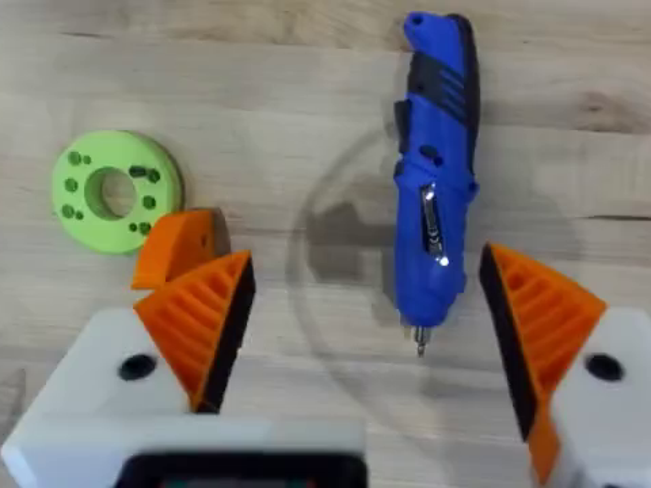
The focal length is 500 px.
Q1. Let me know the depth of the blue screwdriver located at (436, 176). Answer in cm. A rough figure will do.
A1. I'd estimate 31 cm.

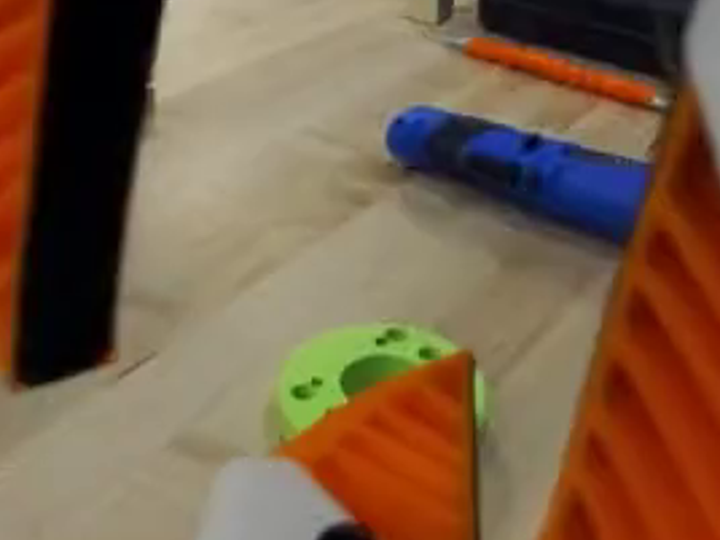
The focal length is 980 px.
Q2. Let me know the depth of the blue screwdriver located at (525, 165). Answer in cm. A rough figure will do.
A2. I'd estimate 56 cm.

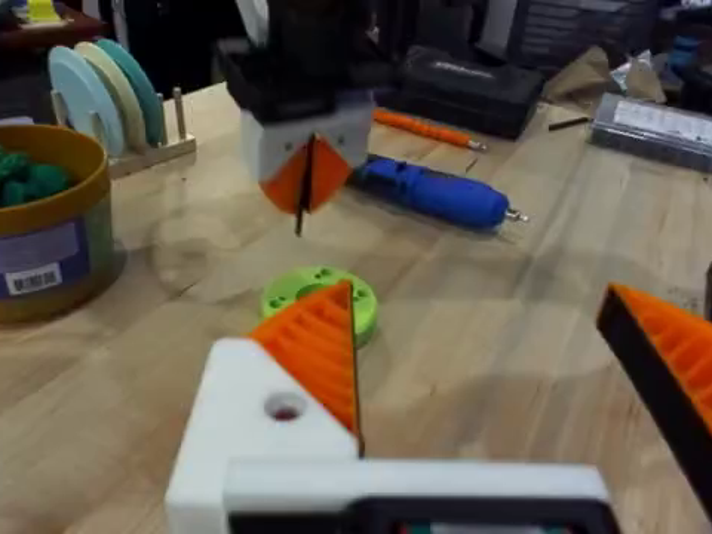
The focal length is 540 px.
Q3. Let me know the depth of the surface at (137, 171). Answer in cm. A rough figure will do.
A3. I'd estimate 59 cm.

